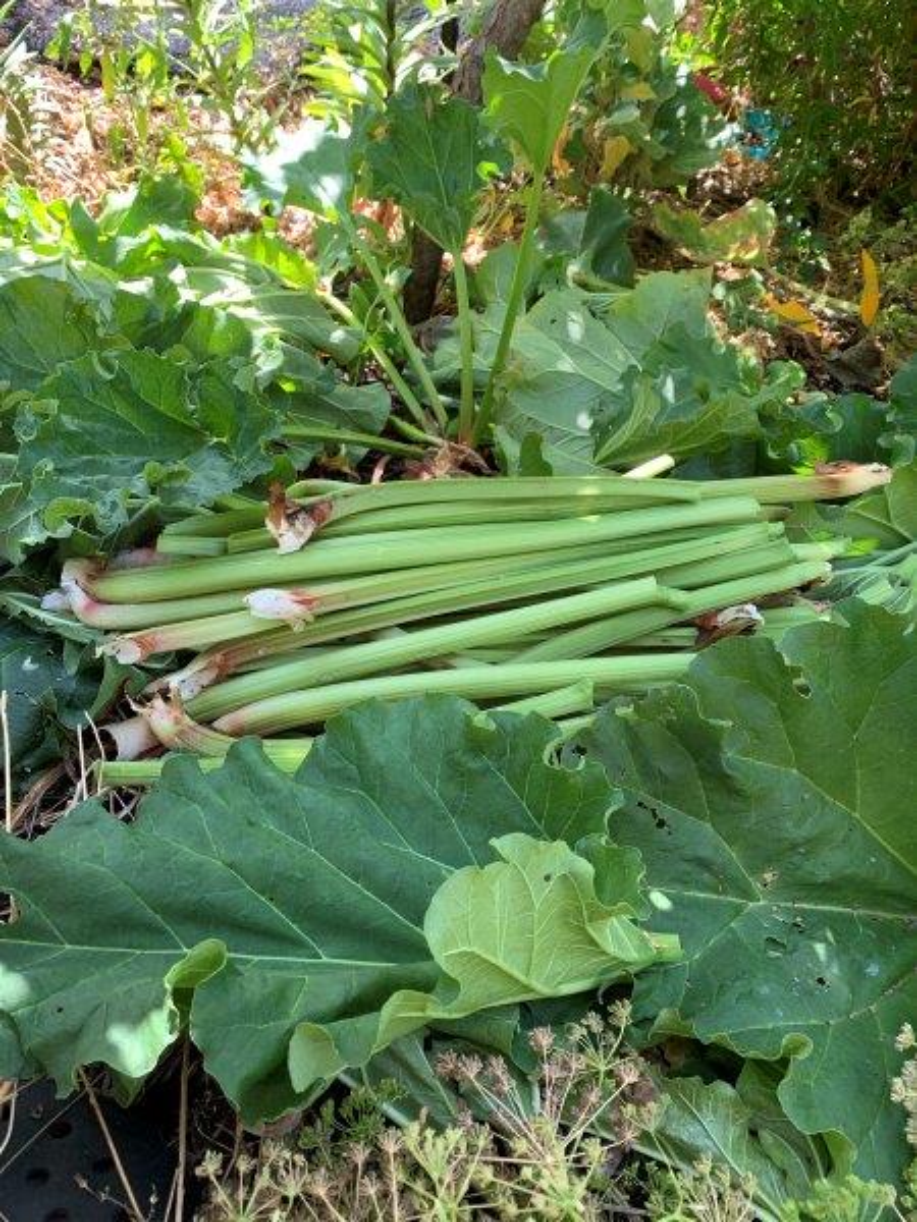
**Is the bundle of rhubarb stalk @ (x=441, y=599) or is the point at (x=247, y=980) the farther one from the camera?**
The bundle of rhubarb stalk @ (x=441, y=599)

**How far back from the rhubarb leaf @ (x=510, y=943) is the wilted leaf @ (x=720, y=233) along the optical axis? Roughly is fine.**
About 0.73 meters

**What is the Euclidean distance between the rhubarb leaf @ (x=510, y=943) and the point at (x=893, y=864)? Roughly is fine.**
About 0.26 meters

